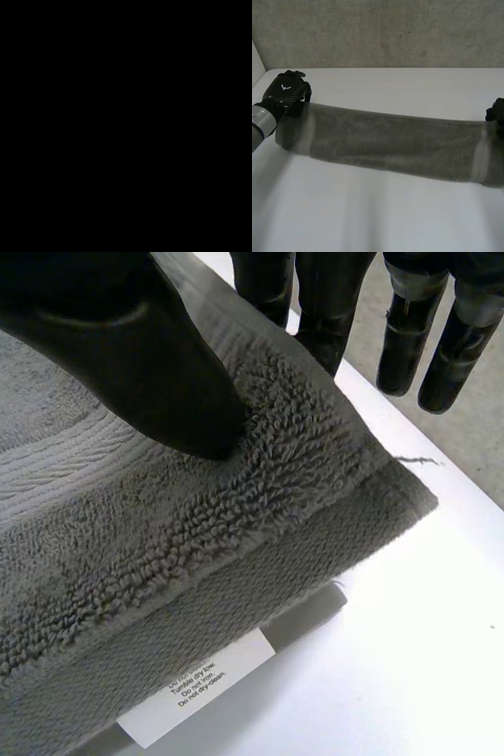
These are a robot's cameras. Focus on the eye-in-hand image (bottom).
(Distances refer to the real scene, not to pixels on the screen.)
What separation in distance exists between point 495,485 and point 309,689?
0.492 m

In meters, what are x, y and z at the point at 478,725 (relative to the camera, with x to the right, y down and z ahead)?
(0.151, 0.147, 0.266)

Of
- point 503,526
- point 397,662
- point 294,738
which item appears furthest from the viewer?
point 503,526

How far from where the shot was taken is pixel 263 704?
208 millimetres

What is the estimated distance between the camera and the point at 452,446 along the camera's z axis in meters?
0.595

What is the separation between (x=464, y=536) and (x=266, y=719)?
0.341 metres

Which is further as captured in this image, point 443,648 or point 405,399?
point 405,399

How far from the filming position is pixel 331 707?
0.726ft

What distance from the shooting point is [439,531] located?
420 millimetres

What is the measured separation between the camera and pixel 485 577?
406 mm

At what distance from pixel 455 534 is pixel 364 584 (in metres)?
0.194

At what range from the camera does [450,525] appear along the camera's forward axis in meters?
0.446

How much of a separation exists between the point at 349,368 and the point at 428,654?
473 millimetres

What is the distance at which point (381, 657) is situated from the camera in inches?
10.22

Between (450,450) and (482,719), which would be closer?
(482,719)

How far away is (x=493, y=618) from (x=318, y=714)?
23.3 centimetres

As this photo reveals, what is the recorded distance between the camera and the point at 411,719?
241mm

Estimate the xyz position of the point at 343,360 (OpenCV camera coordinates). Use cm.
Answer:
(14.7, -22.9, 65.0)

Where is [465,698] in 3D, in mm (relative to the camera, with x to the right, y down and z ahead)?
(147, 134, 275)

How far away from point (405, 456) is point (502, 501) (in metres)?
0.180

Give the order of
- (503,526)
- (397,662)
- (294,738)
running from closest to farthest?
(294,738), (397,662), (503,526)

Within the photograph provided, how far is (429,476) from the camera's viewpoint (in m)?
0.519

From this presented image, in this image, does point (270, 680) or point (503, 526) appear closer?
point (270, 680)
